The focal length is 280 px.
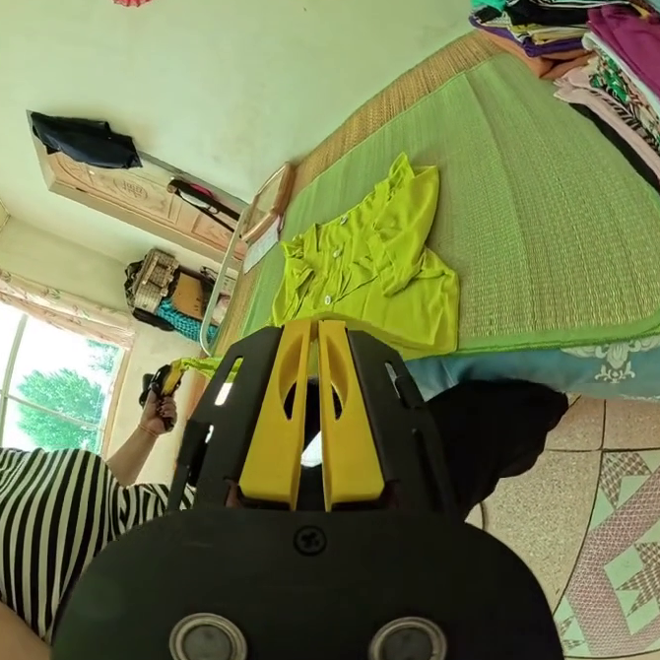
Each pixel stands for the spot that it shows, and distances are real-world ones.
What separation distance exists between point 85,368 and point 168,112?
356.3 cm

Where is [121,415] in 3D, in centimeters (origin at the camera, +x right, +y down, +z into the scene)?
(-291.7, 121.6, 313.2)

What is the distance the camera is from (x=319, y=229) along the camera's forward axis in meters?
0.99

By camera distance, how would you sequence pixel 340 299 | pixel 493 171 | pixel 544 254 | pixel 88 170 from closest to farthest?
pixel 544 254, pixel 493 171, pixel 340 299, pixel 88 170

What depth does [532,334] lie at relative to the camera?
13.08 inches

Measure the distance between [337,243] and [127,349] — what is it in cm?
369.7

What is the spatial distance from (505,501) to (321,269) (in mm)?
1022

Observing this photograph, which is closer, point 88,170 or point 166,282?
point 88,170

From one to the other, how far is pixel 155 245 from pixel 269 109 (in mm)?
2351

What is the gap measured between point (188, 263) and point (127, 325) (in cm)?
128.4

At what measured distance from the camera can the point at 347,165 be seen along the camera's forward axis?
992 mm

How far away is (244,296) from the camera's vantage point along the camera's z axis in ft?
4.73

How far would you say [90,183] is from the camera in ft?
6.05

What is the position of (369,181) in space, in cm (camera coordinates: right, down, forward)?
(13.5, -48.0, 82.7)

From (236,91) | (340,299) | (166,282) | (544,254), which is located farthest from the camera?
(166,282)

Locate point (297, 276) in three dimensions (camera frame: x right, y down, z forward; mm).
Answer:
(-112, -189, 968)

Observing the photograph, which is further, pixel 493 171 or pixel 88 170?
pixel 88 170

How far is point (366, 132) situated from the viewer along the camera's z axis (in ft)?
3.12

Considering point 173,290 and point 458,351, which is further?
point 173,290

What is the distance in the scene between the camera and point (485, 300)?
41.7cm

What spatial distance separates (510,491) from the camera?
2.468 feet

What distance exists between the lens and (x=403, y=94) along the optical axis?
0.82 m

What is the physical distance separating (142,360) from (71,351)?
1.08 meters
